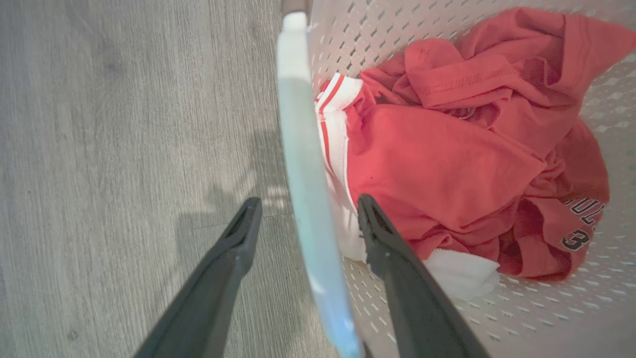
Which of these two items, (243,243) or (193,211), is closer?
(243,243)

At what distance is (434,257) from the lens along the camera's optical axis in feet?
0.611

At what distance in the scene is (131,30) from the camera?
0.746 ft

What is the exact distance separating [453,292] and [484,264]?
0.100 feet

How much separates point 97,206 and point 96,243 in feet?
0.112

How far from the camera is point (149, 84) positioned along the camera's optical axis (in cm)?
22.6

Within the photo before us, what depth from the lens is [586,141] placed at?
8.41 inches

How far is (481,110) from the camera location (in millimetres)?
190

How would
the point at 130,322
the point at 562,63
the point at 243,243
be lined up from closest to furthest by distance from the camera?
the point at 243,243, the point at 562,63, the point at 130,322

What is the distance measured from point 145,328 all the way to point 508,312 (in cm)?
29.3

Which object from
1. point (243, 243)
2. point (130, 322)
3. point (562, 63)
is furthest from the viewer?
point (130, 322)

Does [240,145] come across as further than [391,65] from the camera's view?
Yes

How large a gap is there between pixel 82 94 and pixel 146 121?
6.8cm

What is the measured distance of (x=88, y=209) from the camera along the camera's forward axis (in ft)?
0.707

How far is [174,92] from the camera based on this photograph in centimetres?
22.8

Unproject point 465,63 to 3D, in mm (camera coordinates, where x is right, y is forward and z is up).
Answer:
(110, 179, 81)

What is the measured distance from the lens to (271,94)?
0.778 feet

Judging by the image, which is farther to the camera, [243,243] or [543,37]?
[543,37]

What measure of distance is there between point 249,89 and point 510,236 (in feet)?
0.862

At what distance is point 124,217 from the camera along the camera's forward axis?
0.218m

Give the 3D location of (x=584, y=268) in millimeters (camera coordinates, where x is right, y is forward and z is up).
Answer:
(208, 177, -75)

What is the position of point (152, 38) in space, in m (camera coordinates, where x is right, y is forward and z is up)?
(-0.159, 0.229, 0.129)

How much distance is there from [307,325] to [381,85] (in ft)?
0.747
